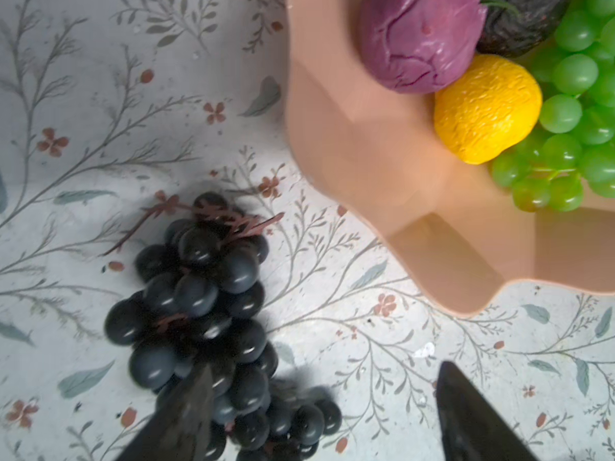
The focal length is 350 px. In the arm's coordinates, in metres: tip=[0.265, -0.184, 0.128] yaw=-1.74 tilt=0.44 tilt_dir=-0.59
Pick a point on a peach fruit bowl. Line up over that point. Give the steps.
Peach fruit bowl: at (467, 244)
Where the gripper would land: (281, 261)
Error right in the picture ~ 0.093 m
Error up in the picture ~ 0.016 m
Picture right, in the arm's axes = (cos(yaw), sin(yaw)) = (cos(-1.74), sin(-1.74)) = (-0.168, -0.986)
Picture up, in the arm's axes = (-sin(yaw), cos(yaw)) = (0.986, -0.168)
Move = error right * picture right + error up * picture up = 0.093 * (-0.168, -0.986) + 0.016 * (0.986, -0.168) = (0.000, -0.094) m
Goal = tip + move = (0.265, -0.184) + (0.000, -0.094) = (0.265, -0.278) m
Length of the move = sqrt(0.000**2 + (-0.094)**2) = 0.094 m
Lined up before moving (within 0.02 m)? 0.094 >= 0.02, so no
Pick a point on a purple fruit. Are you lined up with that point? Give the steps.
Purple fruit: at (422, 14)
Where the gripper would land: (281, 261)
Error right in the picture ~ 0.054 m
Error up in the picture ~ 0.114 m
Picture right, in the arm's axes = (cos(yaw), sin(yaw)) = (cos(-1.74), sin(-1.74)) = (-0.168, -0.986)
Picture up, in the arm's axes = (-sin(yaw), cos(yaw)) = (0.986, -0.168)
Move = error right * picture right + error up * picture up = 0.054 * (-0.168, -0.986) + 0.114 * (0.986, -0.168) = (0.103, -0.072) m
Goal = tip + move = (0.265, -0.184) + (0.103, -0.072) = (0.368, -0.256) m
Length of the move = sqrt(0.103**2 + (-0.072)**2) = 0.126 m
Lined up (within 0.02 m)? 0.126 >= 0.02, so no
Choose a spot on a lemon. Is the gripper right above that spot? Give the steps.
Lemon: at (487, 110)
Where the gripper would land: (281, 261)
Error right in the picture ~ 0.096 m
Error up in the picture ~ 0.079 m
Picture right, in the arm's axes = (cos(yaw), sin(yaw)) = (cos(-1.74), sin(-1.74)) = (-0.168, -0.986)
Picture up, in the arm's axes = (-sin(yaw), cos(yaw)) = (0.986, -0.168)
Move = error right * picture right + error up * picture up = 0.096 * (-0.168, -0.986) + 0.079 * (0.986, -0.168) = (0.062, -0.108) m
Goal = tip + move = (0.265, -0.184) + (0.062, -0.108) = (0.327, -0.292) m
Length of the move = sqrt(0.062**2 + (-0.108)**2) = 0.125 m
Lined up (within 0.02 m)? 0.125 >= 0.02, so no
